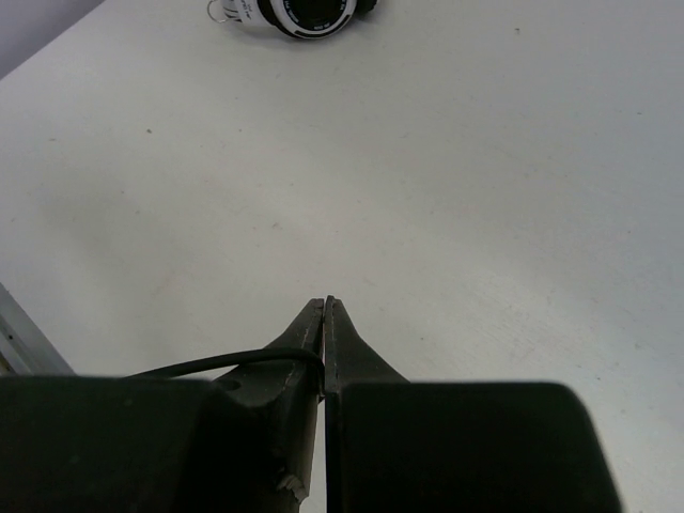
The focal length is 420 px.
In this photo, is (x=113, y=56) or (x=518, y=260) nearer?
(x=518, y=260)

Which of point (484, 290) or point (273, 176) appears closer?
point (484, 290)

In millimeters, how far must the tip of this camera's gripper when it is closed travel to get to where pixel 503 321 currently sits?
210

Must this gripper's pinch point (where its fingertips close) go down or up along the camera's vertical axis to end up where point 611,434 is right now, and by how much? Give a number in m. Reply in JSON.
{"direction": "down", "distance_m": 0.097}

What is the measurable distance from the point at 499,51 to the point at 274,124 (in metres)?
0.245

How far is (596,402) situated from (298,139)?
0.336 m

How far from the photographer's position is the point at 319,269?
1.162 ft

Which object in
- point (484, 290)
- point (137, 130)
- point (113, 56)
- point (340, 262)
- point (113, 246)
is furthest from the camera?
point (113, 56)

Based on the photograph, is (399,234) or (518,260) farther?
(399,234)

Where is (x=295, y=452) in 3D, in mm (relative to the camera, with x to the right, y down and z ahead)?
(-7, 29, 64)

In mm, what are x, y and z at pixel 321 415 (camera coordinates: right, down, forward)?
(-2, 15, 42)

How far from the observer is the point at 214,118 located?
1.468 ft

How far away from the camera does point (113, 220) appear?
0.409m

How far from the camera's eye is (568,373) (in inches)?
11.51

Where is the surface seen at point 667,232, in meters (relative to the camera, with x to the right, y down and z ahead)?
(0.255, -0.024, 0.324)

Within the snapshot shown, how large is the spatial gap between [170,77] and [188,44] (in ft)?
0.183

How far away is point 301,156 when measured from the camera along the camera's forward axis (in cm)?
40.8

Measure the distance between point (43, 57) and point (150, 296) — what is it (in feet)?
1.345

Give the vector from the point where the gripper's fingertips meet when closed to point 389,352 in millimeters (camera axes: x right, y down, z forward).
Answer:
(42, 51, 167)

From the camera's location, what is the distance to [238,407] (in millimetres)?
42

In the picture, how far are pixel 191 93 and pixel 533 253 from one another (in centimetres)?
39.6

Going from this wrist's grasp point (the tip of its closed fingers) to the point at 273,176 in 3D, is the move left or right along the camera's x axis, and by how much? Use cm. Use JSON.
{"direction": "left", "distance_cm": 6.0}

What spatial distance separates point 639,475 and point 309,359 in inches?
11.13

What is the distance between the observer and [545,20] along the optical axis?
1.440ft

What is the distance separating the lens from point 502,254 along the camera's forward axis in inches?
13.25

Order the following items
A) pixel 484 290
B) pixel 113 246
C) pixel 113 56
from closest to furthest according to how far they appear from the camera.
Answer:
1. pixel 484 290
2. pixel 113 246
3. pixel 113 56

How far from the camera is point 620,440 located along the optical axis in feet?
0.888
